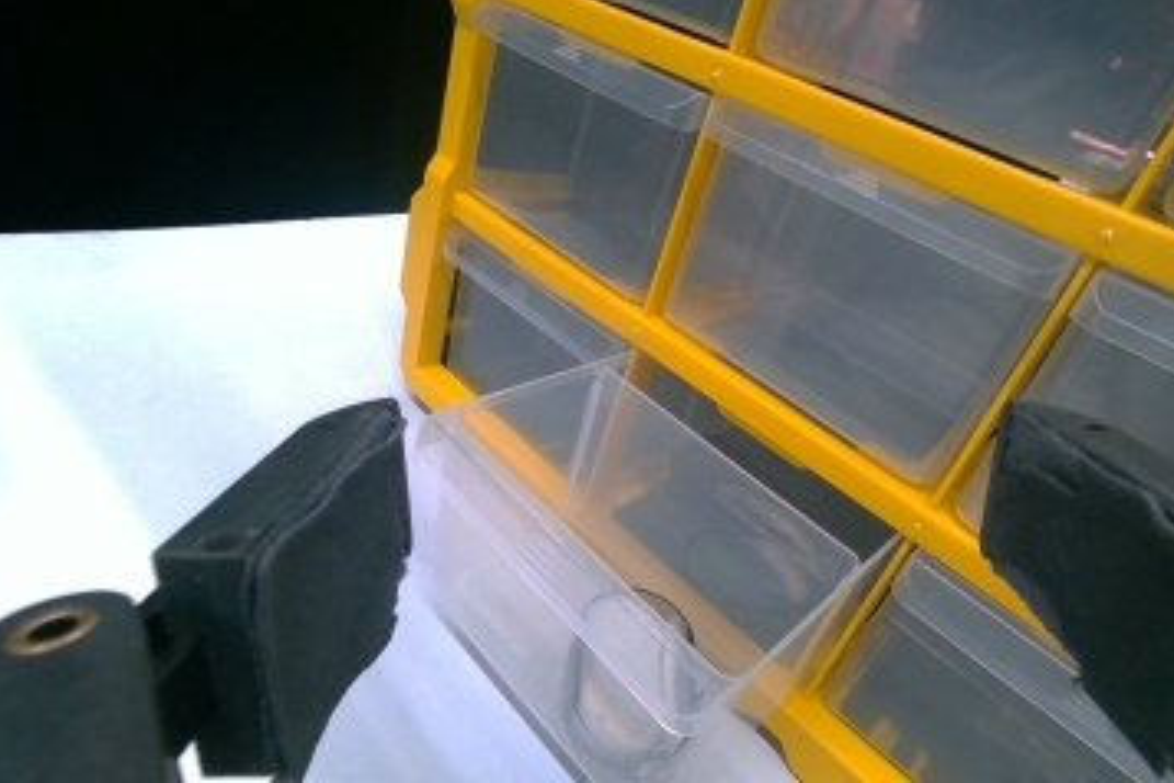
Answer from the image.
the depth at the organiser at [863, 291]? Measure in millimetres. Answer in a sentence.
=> From where the picture was taken, the organiser at [863, 291] is about 218 millimetres away.
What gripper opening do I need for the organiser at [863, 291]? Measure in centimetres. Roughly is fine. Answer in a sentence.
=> The width across the organiser at [863, 291] works out to 8 centimetres.
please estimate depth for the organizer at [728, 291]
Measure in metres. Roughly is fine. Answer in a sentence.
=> The distance between the lens and the organizer at [728, 291] is 0.25 metres.
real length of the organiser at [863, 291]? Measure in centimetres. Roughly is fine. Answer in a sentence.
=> The true length of the organiser at [863, 291], not its pixel size, is 11 centimetres.
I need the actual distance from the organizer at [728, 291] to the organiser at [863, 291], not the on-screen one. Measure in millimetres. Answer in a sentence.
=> The straight-line distance between the organizer at [728, 291] and the organiser at [863, 291] is 49 millimetres.
